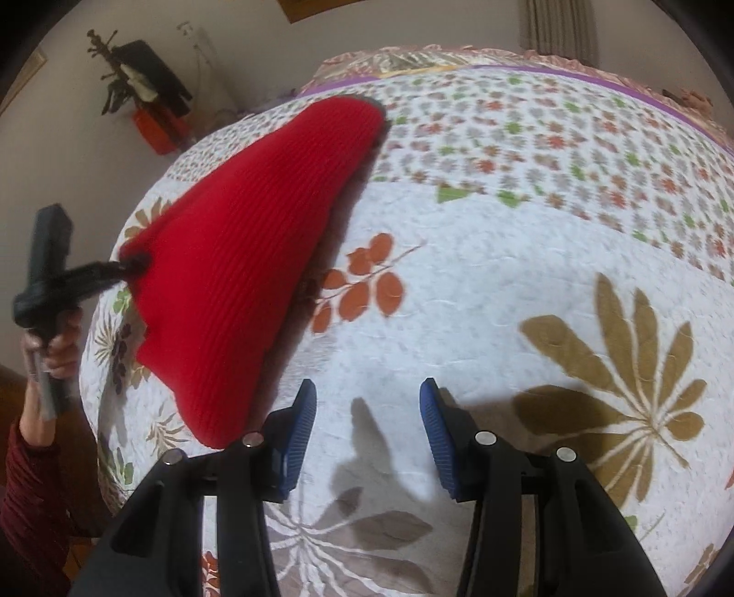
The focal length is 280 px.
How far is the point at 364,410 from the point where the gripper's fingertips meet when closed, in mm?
31

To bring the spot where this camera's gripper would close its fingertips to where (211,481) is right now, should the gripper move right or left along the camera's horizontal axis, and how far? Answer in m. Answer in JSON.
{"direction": "left", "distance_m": 0.048}

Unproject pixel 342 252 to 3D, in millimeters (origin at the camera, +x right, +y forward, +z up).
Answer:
(-18, 197, 43)

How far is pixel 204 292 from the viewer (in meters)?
0.146

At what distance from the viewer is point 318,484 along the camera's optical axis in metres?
0.146

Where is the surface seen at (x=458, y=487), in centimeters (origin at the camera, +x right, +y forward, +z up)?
(2.6, 6.6, -4.9)

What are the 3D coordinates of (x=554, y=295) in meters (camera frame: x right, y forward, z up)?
(0.102, 0.129, 0.009)

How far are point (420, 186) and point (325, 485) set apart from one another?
0.205 m

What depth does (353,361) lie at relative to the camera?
0.167 metres

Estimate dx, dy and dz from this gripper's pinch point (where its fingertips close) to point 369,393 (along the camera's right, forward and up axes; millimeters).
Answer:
(0, 27, -9)

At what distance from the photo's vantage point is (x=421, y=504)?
0.398ft

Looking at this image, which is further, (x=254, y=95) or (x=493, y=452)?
(x=254, y=95)

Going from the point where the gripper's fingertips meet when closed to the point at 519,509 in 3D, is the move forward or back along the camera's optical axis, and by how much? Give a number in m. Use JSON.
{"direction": "back", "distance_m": 0.081}

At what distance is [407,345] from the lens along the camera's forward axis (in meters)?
0.157

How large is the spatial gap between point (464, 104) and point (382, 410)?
0.791ft

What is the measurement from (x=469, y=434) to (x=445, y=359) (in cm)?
6.5

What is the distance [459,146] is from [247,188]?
151 millimetres

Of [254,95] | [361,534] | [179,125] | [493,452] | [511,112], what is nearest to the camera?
[493,452]

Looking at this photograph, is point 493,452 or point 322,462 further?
point 322,462

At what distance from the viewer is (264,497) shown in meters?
0.065

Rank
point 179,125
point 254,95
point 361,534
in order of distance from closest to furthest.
point 361,534
point 179,125
point 254,95

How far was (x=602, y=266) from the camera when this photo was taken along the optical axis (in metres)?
0.119

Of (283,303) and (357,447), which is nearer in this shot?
(357,447)

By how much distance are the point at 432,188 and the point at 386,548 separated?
8.98 inches

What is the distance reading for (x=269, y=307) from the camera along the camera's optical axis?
6.49 inches

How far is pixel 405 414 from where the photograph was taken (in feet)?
0.469

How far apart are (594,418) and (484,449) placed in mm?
88
